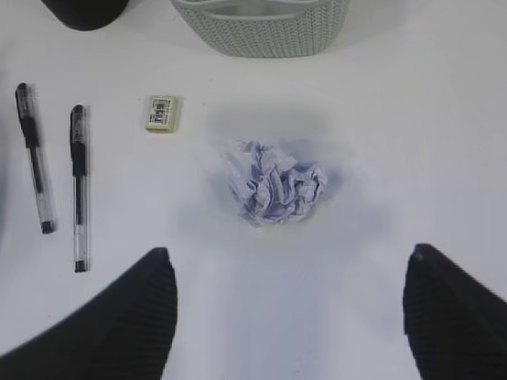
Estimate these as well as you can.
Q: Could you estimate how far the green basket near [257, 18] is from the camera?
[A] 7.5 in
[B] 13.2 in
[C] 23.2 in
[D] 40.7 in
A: B
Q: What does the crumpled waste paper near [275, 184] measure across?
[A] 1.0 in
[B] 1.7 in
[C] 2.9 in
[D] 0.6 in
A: C
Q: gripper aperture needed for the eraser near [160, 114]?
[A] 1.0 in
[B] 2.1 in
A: A
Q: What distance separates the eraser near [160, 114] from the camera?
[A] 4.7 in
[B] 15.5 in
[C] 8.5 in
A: B
